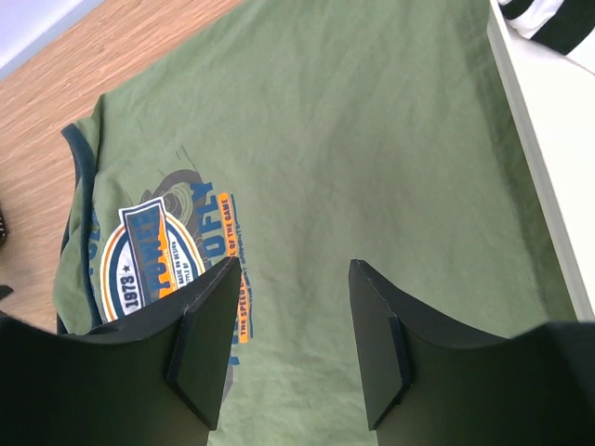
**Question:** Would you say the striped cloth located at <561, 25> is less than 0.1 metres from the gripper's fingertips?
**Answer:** no

